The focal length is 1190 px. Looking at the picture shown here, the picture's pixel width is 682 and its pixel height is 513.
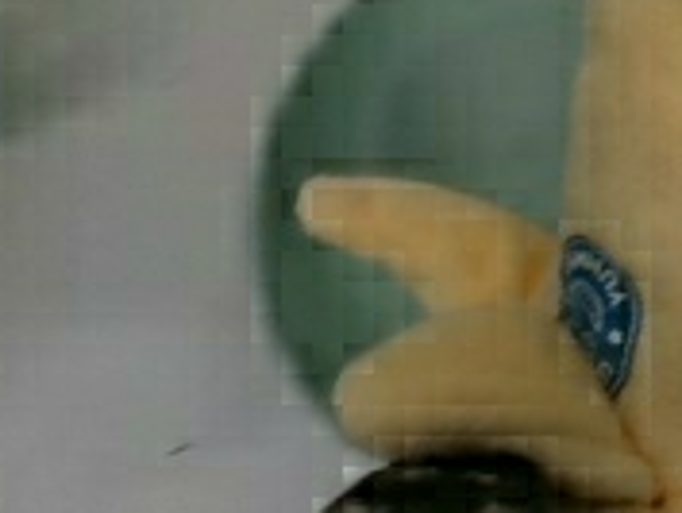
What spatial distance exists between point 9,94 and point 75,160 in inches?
1.03

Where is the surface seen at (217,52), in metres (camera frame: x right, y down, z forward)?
(-0.034, -0.056, 0.327)

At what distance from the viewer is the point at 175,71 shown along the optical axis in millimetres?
326

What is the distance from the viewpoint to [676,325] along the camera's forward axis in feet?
0.52

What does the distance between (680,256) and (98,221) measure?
7.66 inches

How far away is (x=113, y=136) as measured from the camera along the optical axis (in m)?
0.32

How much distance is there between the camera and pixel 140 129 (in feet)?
1.06

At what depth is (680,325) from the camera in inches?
6.21

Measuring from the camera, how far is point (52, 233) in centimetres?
31.8

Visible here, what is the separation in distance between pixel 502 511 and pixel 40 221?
0.22 metres

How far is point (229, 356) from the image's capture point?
30.9cm

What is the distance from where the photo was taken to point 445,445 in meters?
0.15

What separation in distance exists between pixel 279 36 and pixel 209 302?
7.6 cm

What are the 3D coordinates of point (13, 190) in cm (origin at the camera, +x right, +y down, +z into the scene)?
(-8.7, -1.7, 32.1)

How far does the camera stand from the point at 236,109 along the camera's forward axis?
1.060ft

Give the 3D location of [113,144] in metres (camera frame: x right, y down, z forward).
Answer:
(-0.061, -0.030, 0.323)
